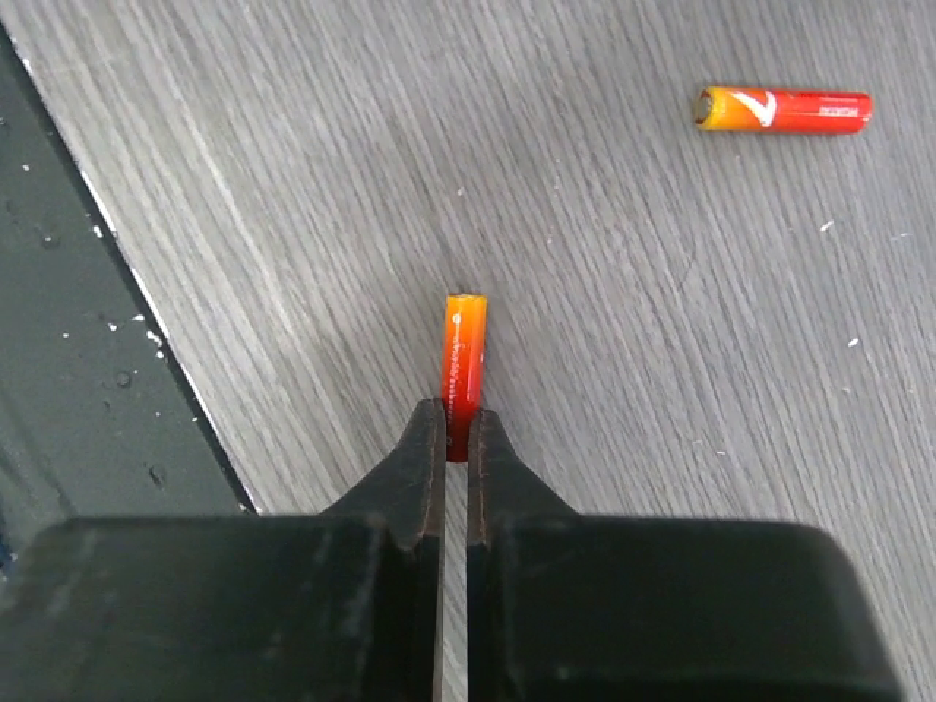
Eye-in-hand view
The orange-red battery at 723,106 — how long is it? About 4.5 cm
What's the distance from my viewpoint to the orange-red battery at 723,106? About 14.0 cm
